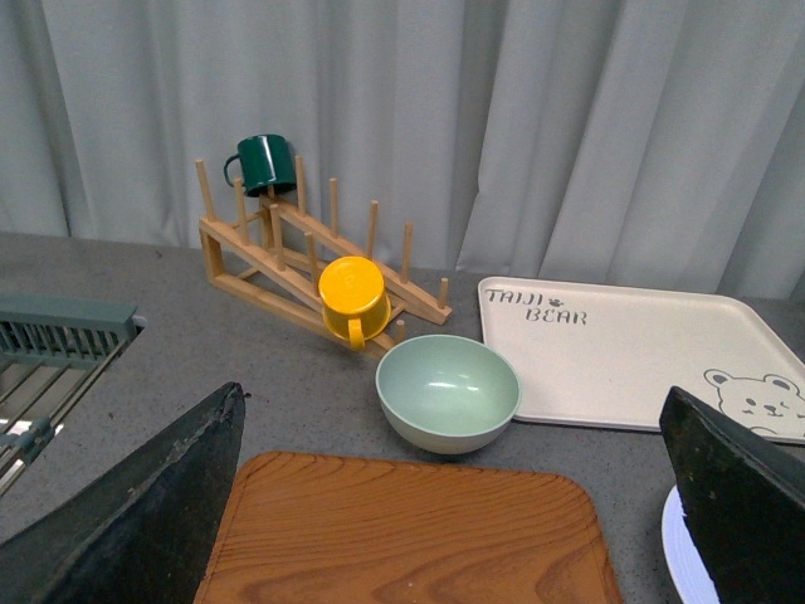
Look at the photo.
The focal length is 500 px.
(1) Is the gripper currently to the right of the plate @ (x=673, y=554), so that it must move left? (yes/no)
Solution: No
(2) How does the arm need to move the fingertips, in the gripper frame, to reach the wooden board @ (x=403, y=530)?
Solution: Left 0.9 centimetres, then down 27.5 centimetres, then forward 17.1 centimetres
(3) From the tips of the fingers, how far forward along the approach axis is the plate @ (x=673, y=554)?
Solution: 14.8 centimetres
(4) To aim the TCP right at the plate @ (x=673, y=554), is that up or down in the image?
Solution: Down
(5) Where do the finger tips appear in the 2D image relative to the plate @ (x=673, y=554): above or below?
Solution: Above
